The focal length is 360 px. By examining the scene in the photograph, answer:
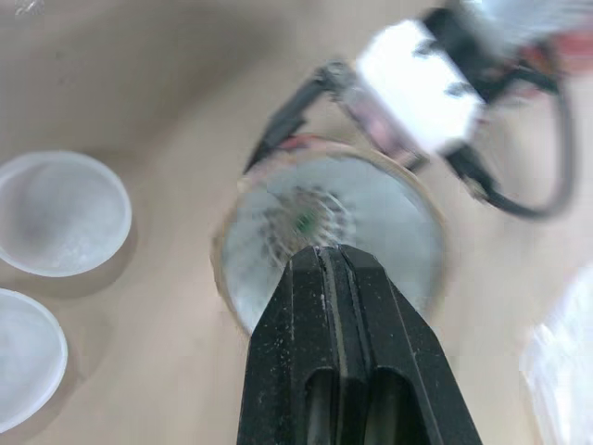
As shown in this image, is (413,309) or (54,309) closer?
(413,309)

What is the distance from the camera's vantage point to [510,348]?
326 mm

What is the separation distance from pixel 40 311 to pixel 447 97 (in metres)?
0.216

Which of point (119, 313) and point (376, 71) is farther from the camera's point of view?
point (119, 313)

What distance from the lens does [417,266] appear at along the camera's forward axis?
0.122m

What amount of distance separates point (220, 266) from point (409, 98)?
0.298 feet

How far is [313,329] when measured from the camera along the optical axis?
0.062 metres

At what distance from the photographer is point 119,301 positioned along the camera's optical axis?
0.203 meters

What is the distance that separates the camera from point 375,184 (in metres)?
0.120

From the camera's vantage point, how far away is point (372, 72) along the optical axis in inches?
5.20

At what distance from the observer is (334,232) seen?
0.134 m

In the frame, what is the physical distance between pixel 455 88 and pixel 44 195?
208 mm

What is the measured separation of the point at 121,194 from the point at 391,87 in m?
0.161

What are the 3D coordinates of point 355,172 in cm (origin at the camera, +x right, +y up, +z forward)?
(1.9, 1.7, 12.1)

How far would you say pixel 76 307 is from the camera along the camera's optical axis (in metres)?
0.194

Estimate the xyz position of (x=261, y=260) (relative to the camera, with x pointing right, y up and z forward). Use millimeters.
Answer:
(-13, -13, 131)

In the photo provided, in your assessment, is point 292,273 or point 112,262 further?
point 112,262
